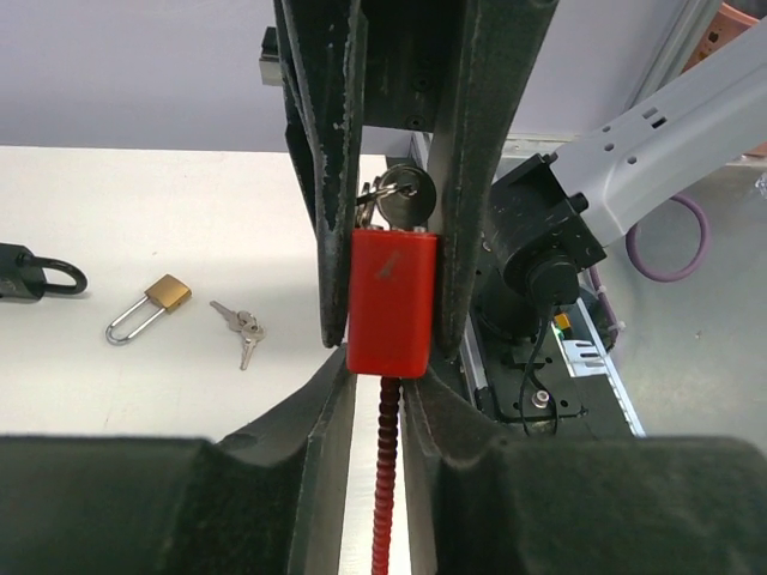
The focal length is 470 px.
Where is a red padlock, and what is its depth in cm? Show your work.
Position in the image: (392, 262)
Edges: (385, 375), (395, 230)
Span in pixels = √((395 - 385)² + (375 - 230)²) = 145 px
Actual span ≈ 3.0 cm
Depth = focal length · actual span / span in pixels = 470 · 3.0 / 145 = 9.7 cm
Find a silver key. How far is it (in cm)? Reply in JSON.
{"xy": [252, 332], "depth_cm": 39.5}
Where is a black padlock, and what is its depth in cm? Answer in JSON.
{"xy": [22, 276], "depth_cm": 37.1}
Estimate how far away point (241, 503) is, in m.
0.040
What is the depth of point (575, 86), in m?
0.606
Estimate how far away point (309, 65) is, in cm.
9.1
